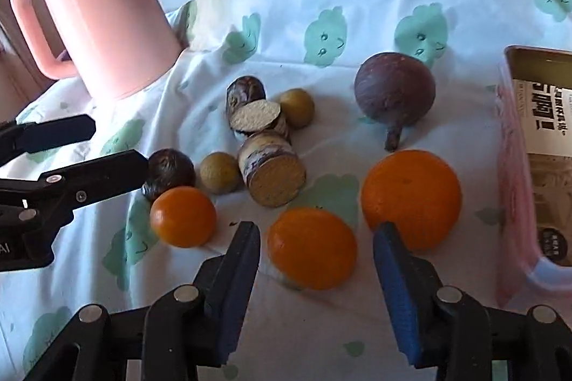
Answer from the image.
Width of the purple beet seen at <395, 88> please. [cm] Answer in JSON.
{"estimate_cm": 4.8}
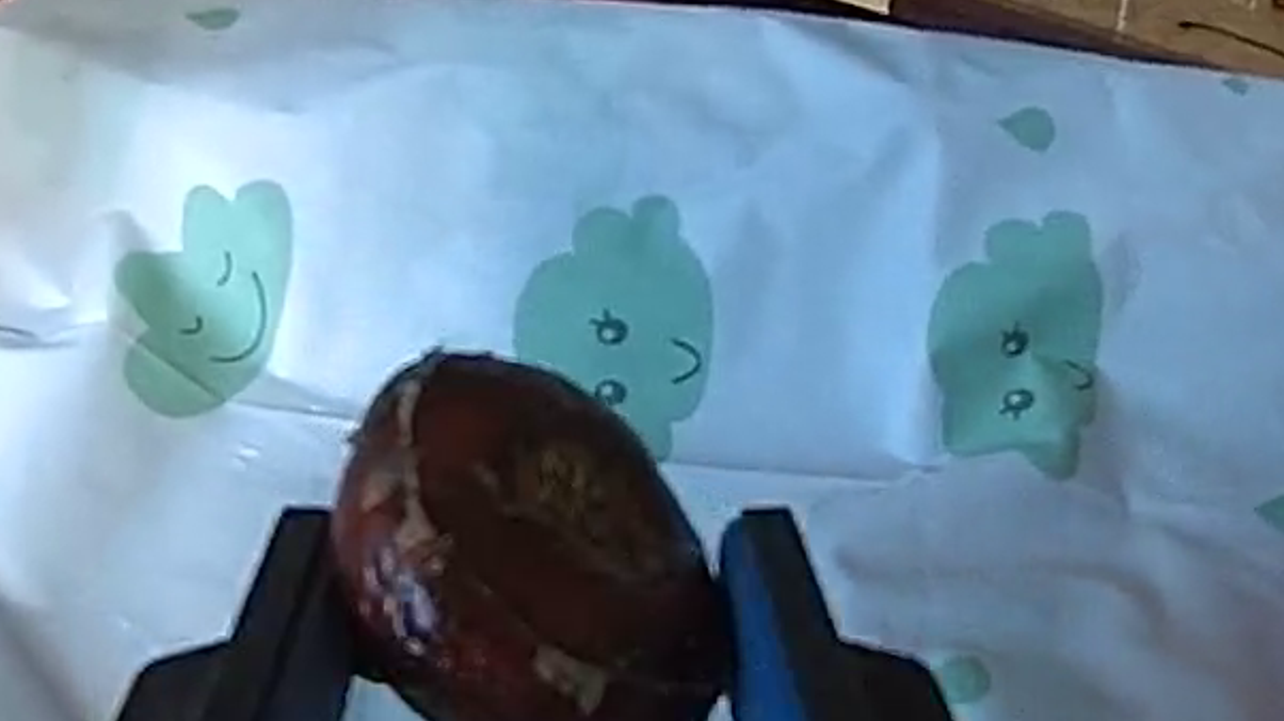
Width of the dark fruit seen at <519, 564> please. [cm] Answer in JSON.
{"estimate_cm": 3.8}
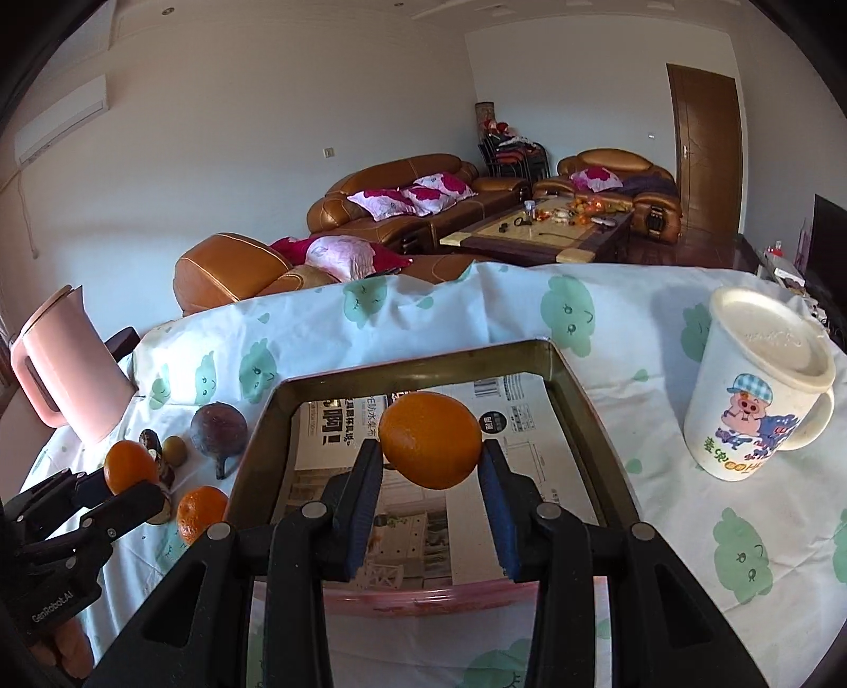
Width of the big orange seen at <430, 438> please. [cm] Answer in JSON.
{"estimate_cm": 3.7}
